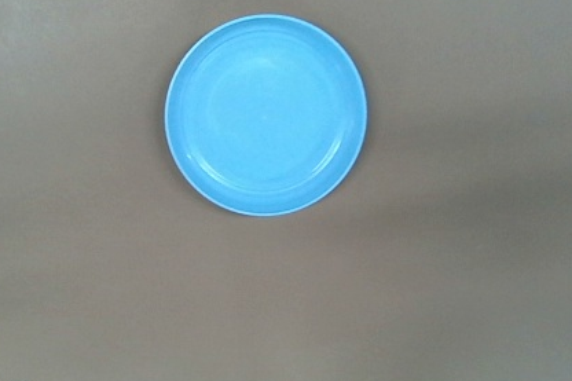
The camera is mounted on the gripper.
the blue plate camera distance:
53.0 cm
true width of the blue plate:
19.7 cm
